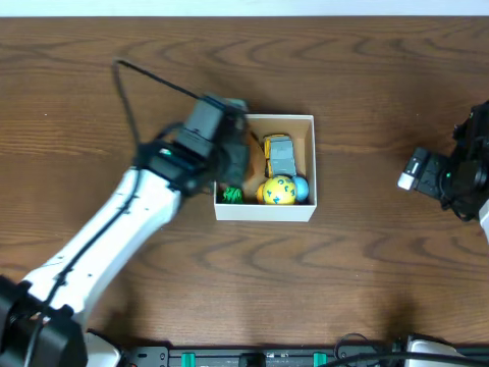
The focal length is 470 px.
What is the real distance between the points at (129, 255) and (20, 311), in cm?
12.0
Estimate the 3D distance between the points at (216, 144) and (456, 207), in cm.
38.2
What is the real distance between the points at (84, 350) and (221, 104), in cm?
31.3
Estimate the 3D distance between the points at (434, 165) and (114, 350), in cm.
55.1
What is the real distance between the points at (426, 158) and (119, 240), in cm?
50.1
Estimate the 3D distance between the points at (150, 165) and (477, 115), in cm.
42.9
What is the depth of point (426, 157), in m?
0.724
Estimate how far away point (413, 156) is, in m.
0.726
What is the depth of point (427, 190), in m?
0.703
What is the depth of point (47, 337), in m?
0.397
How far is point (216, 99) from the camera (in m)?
0.574
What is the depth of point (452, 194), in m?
0.651
